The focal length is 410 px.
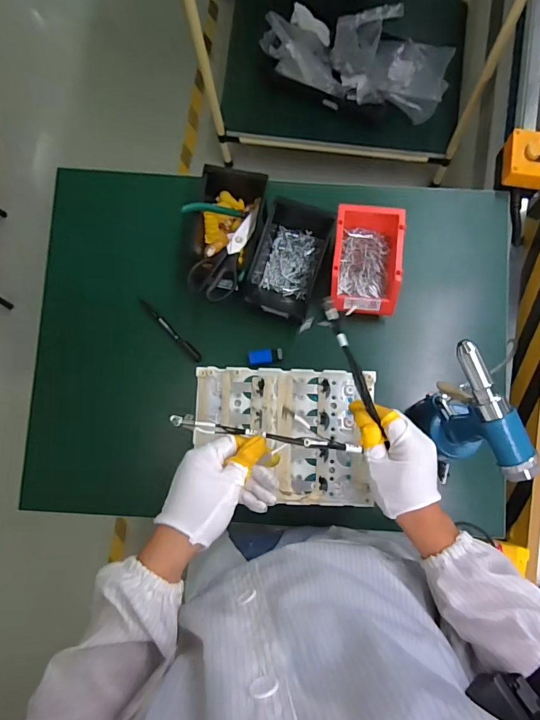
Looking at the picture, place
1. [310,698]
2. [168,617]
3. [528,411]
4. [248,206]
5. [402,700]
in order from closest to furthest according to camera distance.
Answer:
[402,700] < [310,698] < [168,617] < [528,411] < [248,206]

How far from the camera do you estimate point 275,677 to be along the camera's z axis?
24.6cm

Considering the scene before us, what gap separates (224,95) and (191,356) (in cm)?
131.9

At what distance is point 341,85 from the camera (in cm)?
164.1

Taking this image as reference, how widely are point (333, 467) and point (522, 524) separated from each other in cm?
37.1

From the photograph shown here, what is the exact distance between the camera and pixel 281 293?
2.478 ft

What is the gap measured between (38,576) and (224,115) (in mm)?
1778

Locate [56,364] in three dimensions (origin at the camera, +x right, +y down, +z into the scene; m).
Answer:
(-0.370, 0.018, 0.775)

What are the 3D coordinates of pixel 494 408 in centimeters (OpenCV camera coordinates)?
(24.3, 5.4, 42.5)

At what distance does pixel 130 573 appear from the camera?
13.48 inches

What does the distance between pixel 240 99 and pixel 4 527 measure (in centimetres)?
169.7

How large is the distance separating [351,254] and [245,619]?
582 millimetres

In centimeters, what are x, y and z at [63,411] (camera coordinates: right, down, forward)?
(-36.4, 10.2, 77.2)

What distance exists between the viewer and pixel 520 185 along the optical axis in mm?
764

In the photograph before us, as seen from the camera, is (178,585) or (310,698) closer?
(310,698)

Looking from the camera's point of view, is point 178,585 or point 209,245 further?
point 209,245

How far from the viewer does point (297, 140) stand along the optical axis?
67.92 inches

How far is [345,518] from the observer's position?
2.151 feet

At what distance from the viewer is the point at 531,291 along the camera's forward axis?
2.491 ft

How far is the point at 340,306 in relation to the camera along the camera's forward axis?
70.6cm

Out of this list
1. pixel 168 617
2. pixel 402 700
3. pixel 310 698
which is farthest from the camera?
pixel 168 617

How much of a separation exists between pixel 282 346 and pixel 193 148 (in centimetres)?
139.3

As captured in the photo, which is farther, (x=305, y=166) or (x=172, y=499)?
(x=305, y=166)
